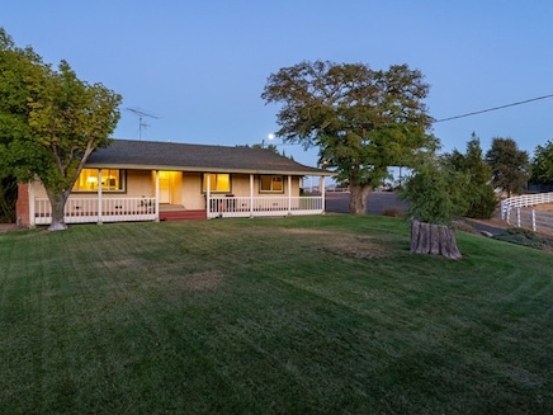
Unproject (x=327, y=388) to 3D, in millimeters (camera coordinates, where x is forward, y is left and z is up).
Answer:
(2887, -386, -1420)

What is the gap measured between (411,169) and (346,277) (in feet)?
12.6

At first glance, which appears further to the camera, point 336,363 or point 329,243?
point 329,243

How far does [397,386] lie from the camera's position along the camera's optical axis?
118 inches

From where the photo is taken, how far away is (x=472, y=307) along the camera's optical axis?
5.08m

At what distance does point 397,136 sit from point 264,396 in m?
19.0

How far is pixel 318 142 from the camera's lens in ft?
68.6

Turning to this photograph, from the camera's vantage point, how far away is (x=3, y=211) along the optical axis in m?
17.4

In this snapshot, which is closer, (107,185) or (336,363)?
(336,363)

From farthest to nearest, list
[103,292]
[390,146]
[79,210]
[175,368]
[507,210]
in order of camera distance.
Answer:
[507,210], [390,146], [79,210], [103,292], [175,368]

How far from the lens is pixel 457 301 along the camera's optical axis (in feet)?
17.5

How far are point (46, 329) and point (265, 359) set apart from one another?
2.51 meters

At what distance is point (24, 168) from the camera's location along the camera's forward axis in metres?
11.2

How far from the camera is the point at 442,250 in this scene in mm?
8169

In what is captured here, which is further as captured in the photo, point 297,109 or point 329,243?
point 297,109

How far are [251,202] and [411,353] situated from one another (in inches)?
564

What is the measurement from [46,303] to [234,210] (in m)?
13.0

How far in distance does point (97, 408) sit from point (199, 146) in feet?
64.9

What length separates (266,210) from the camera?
1857 cm

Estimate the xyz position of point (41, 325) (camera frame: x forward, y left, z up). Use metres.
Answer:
(3.84, 2.71, -1.36)

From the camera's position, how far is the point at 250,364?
3.20m

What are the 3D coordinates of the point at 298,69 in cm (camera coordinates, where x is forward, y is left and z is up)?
(2043, -120, 801)

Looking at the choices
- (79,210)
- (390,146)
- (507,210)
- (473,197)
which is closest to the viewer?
(473,197)
